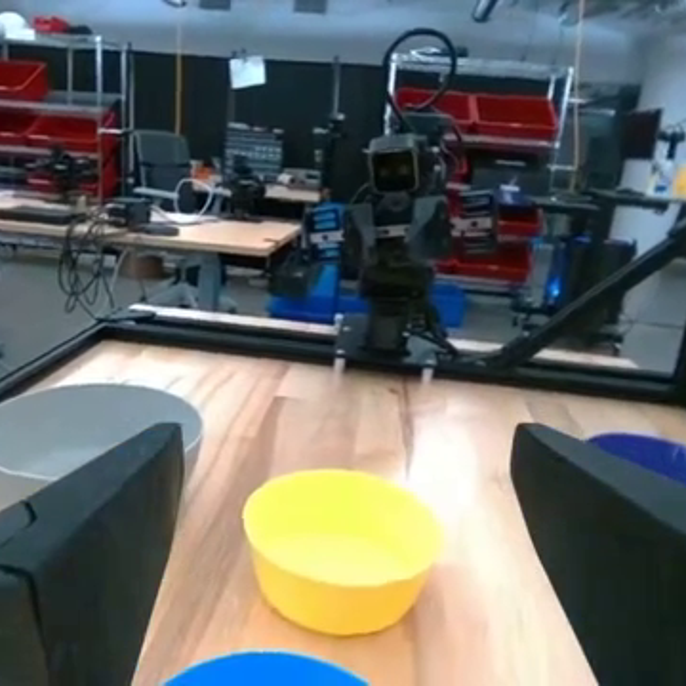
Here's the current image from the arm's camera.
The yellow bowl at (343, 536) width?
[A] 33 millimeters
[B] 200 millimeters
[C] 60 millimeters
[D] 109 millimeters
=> D
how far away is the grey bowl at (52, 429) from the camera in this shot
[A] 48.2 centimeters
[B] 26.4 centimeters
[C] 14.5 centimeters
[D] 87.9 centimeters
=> A
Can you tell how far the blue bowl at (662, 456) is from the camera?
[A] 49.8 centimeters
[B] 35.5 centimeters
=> A
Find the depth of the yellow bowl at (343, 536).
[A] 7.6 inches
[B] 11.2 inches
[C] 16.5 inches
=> C
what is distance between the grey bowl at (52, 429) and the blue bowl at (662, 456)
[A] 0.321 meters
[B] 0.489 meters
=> B
